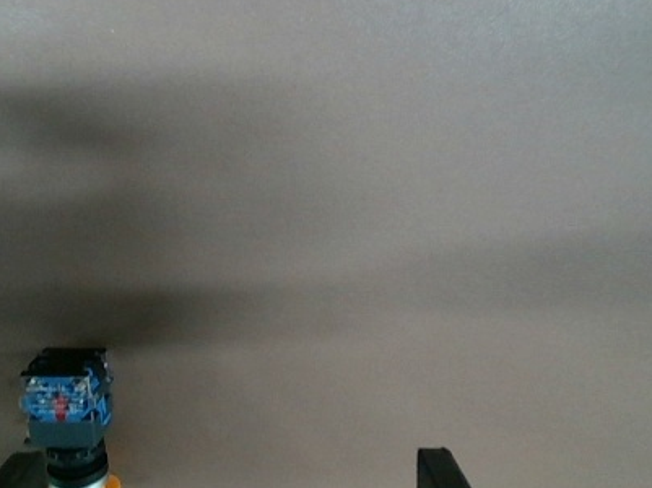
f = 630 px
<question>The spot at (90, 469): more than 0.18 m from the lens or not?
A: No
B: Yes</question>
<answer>B</answer>
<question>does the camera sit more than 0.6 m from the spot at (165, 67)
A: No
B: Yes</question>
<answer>A</answer>
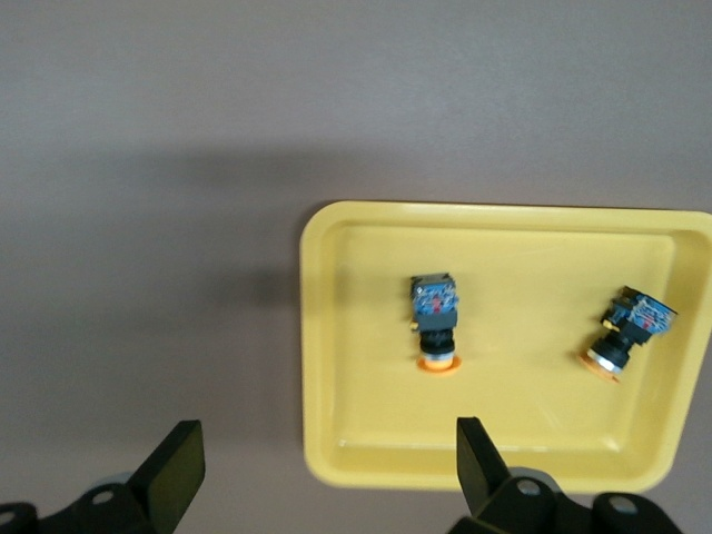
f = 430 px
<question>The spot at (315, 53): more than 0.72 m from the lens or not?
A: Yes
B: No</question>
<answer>B</answer>
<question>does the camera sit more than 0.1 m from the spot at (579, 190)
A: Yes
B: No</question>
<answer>A</answer>
